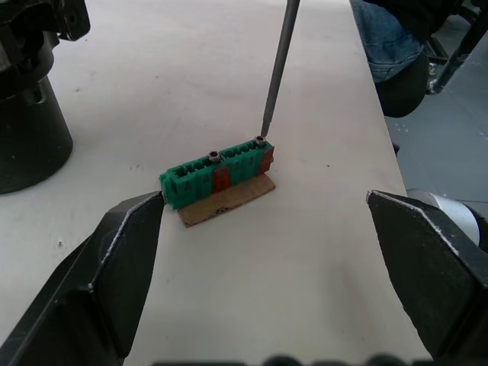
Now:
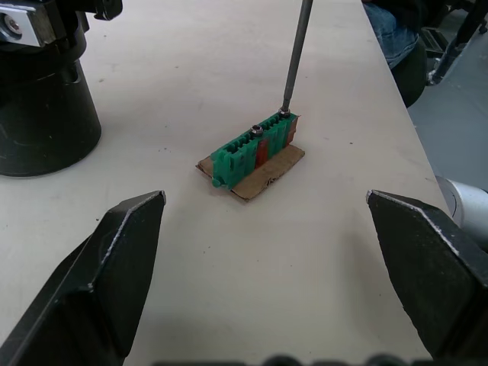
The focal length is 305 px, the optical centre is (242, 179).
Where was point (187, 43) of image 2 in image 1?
[170, 51]
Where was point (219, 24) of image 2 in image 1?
[205, 30]
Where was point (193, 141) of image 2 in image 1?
[166, 159]
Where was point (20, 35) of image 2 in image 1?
out of view
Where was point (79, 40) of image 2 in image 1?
[44, 58]
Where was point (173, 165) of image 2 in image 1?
[144, 186]
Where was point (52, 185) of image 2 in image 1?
[16, 205]
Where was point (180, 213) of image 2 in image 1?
hidden
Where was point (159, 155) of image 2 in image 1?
[130, 175]
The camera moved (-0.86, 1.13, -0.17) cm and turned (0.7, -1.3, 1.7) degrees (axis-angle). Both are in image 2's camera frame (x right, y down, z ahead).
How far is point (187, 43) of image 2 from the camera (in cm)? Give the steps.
In image 1: (170, 51)
Lens distortion: small
With the camera's turn undone = (170, 51) rotated by (-0.7, 1.3, -1.7) degrees = (174, 58)
Disparity in y = 58 − 43 = 15 px
Pixels from centre = 58 − 179 = -121 px
Depth = (focal length × move down − pixels from centre × move ahead) ÷ disparity = (305 × 1.13 − (-121) × (-0.17)) ÷ 15 = (344.65 − 20.57) ÷ 15 = 324.08 ÷ 15 = 21.6 cm
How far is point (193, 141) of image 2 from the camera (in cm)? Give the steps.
In image 1: (166, 159)
Lens distortion: small
With the camera's turn undone = (166, 159) rotated by (-0.7, 1.3, -1.7) degrees = (173, 165)
Disparity in y = 165 − 141 = 24 px
Pixels from centre = 165 − 179 = -14 px
Depth = (focal length × move down − pixels from centre × move ahead) ÷ disparity = (305 × 1.13 − (-14) × (-0.17)) ÷ 24 = (344.65 − 2.38) ÷ 24 = 342.27 ÷ 24 = 14.3 cm
